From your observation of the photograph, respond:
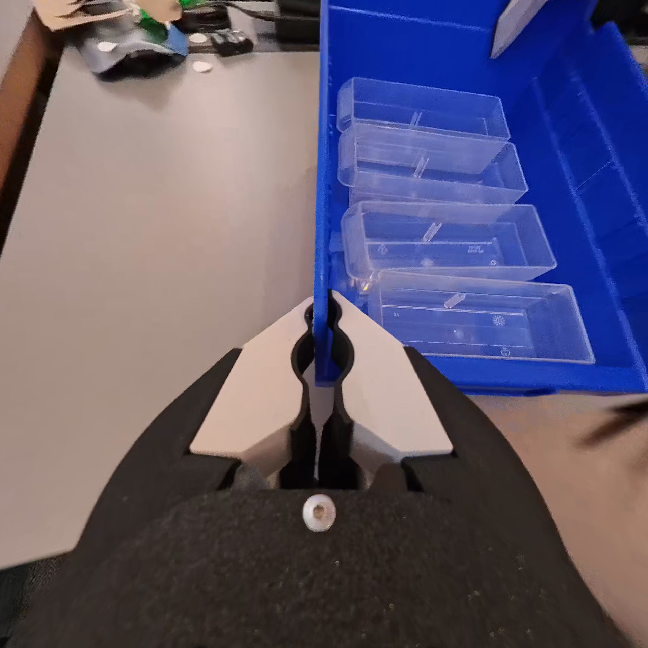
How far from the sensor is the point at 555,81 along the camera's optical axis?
232 mm

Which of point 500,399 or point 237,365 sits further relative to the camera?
point 500,399

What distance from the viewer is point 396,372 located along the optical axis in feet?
0.282

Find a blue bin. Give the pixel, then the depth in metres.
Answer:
(403, 45), 0.239 metres

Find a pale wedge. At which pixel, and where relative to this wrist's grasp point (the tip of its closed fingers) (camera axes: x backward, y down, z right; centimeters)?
[512, 28], offset (-6.1, -21.8, 14.8)

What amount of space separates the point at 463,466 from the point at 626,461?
32.1 cm

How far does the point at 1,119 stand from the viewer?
29.9cm

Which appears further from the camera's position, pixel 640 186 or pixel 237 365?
pixel 640 186

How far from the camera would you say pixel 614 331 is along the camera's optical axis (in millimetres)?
177

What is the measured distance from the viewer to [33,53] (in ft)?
1.196

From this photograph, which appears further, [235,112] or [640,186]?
[235,112]

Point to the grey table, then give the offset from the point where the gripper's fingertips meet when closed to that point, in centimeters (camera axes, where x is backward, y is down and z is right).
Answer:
[158, 227], offset (-11.1, -7.9, -16.1)

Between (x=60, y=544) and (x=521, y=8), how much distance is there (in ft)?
1.563

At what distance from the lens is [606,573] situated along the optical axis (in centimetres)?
22.3

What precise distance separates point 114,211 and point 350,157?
0.768 ft

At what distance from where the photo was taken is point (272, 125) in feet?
1.127

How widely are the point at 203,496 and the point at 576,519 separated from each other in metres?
0.331

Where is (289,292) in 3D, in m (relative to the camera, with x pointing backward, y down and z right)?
(-0.245, -0.028, -0.031)

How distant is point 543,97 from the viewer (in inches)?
9.53

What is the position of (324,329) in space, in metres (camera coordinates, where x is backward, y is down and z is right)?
(-0.124, 0.003, 0.000)
